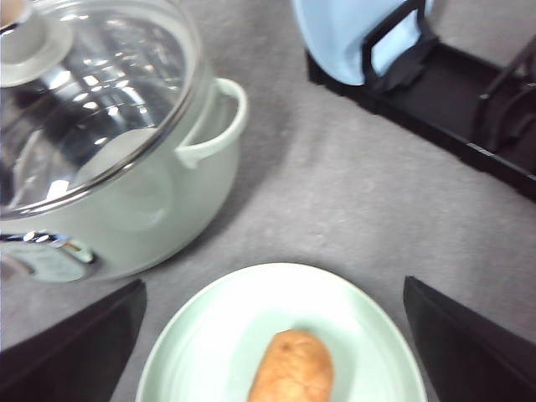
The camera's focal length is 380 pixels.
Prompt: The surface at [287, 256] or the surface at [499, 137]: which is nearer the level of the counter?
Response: The surface at [287, 256]

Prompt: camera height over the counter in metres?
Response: Approx. 0.319 m

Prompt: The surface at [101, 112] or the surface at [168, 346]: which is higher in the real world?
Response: The surface at [101, 112]

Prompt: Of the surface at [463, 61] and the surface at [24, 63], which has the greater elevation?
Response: The surface at [24, 63]

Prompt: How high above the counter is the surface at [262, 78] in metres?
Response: Approx. 0.000 m

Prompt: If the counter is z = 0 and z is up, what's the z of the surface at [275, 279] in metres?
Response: Approx. 0.018 m

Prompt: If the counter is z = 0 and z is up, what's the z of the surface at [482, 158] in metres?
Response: Approx. 0.019 m

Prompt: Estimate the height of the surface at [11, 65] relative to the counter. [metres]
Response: Approx. 0.172 m

